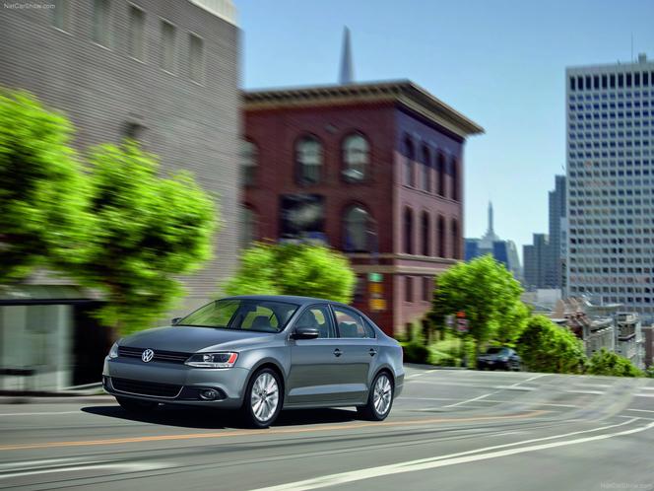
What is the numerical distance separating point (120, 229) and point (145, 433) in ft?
28.3

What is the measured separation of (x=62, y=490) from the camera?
609 centimetres

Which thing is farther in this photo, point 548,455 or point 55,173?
point 55,173

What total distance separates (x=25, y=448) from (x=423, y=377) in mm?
32147

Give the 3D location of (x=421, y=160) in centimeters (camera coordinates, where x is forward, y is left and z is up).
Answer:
(6153, -615, 557)

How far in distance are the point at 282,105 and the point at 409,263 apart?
504 inches

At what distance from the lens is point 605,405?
2719 centimetres

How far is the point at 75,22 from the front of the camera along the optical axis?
24.5 m

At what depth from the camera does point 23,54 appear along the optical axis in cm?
2227

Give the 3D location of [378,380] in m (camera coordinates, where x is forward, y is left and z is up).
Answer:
(13.20, -0.73, -1.89)

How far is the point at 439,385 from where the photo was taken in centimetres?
3462

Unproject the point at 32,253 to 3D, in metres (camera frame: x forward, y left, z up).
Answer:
(15.98, 5.01, -0.14)

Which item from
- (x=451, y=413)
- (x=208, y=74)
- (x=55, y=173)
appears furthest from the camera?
(x=208, y=74)

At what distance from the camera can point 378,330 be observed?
43.9 feet

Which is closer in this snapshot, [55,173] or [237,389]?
[237,389]

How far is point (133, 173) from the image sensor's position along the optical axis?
1812 centimetres

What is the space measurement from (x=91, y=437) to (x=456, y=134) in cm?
6072

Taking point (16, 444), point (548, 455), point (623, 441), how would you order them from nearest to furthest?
point (16, 444) → point (548, 455) → point (623, 441)

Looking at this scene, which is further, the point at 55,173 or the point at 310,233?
the point at 310,233

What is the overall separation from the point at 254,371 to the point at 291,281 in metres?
22.9

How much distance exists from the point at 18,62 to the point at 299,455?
1652 centimetres

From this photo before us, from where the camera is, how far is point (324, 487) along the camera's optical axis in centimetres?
675

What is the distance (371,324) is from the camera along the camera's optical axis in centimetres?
1331
